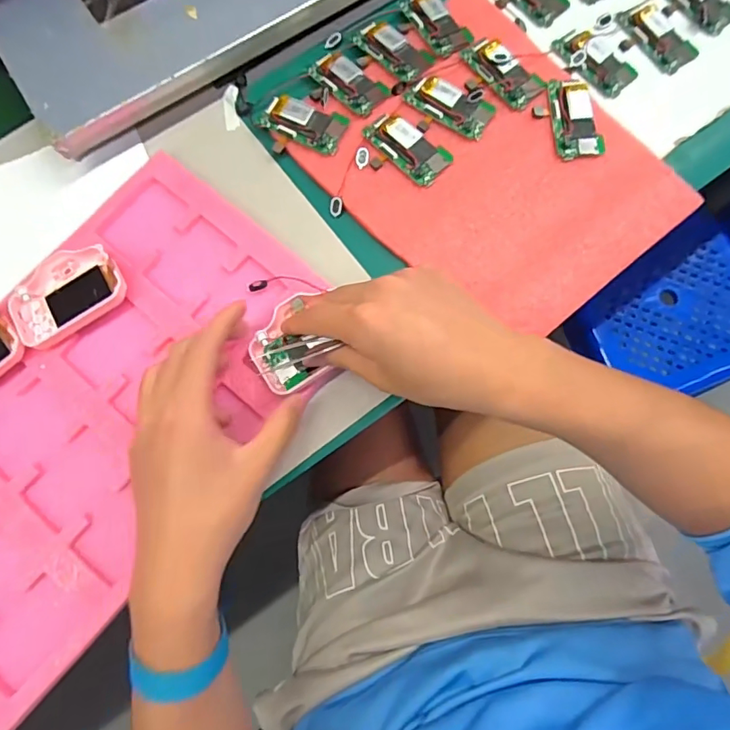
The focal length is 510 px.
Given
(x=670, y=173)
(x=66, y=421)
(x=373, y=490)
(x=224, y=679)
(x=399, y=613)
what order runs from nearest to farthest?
(x=224, y=679) < (x=66, y=421) < (x=670, y=173) < (x=399, y=613) < (x=373, y=490)

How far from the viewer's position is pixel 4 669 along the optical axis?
0.331 m

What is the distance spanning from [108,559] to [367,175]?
343 mm

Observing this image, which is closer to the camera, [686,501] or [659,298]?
[686,501]

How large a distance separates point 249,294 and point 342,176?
123 mm

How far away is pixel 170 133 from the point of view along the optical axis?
0.434 m

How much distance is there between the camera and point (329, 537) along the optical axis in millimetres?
524

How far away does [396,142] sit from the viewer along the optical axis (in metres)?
0.411

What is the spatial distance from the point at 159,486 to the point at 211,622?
0.087m

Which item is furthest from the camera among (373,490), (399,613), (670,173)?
(373,490)

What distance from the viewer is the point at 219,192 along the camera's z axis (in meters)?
0.412

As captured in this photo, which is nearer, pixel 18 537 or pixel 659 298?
pixel 18 537

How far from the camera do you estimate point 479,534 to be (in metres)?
0.518

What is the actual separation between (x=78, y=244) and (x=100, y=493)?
0.632 ft

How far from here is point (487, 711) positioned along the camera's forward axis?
14.88 inches

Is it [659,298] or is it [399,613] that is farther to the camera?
[659,298]

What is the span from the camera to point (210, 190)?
41.2 centimetres

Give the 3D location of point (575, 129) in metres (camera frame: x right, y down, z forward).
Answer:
(0.169, -0.190, 0.409)

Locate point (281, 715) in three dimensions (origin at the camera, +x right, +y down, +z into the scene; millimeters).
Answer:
(-75, 317, 458)

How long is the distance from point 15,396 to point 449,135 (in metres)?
0.393

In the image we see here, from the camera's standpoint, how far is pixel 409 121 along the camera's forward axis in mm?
418

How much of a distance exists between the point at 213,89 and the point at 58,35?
0.396 ft

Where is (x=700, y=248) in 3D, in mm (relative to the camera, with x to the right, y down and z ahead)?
(474, -164, 716)
